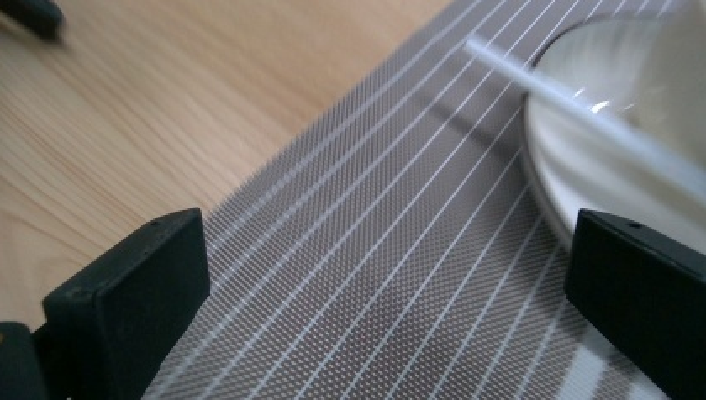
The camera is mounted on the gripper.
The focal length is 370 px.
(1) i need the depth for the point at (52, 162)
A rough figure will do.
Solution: 6 inches
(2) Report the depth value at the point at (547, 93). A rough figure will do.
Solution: 6 inches
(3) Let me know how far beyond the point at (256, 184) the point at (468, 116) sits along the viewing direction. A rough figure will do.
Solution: 1 inch
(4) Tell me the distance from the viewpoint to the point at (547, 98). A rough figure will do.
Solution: 6 inches
